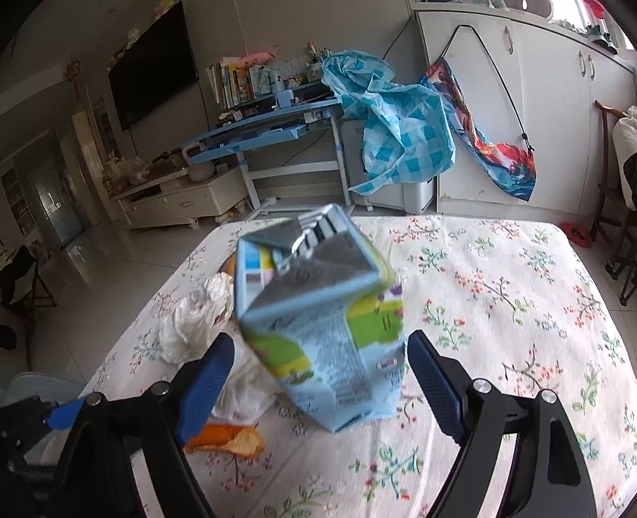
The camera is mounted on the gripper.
What is the direct line distance between the pale blue drink carton @ (321, 322) and the spot at (249, 460)?
0.124 metres or so.

i need the depth for the blue desk @ (258, 130)
Around 0.942 metres.

What distance separates the peel @ (225, 442) from the blue desk @ (258, 130)?
About 1.055 metres.

What depth would a depth sensor at the camera report for the pale blue drink carton @ (321, 322)?
It's roughly 0.085 metres from the lens.

Which is the more faraway one, the peel @ (225, 442) or the spot at (441, 195)?
The spot at (441, 195) is the more distant one.

How far back from the lens is the spot at (299, 133)?
0.859 metres.

Depth reading at the spot at (142, 154)?
1.875 metres.

